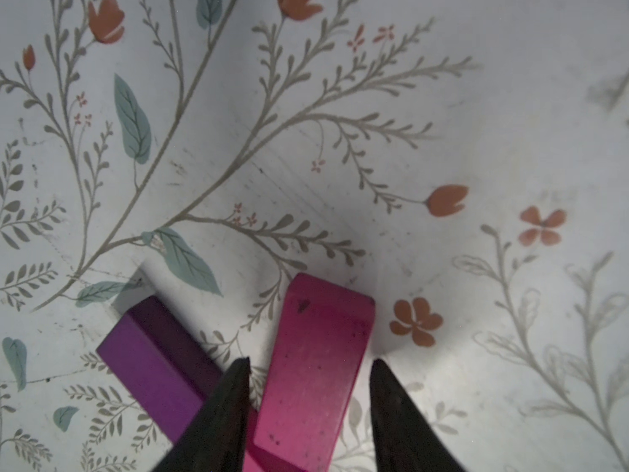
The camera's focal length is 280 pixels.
If the arm picks up the pink block near (321, 324) and sets it down on the purple block near (147, 350), is its sideways motion in the image rightward?
no
If this photo were rotated 180 degrees, would the purple block near (147, 350) end up right of centre?
yes
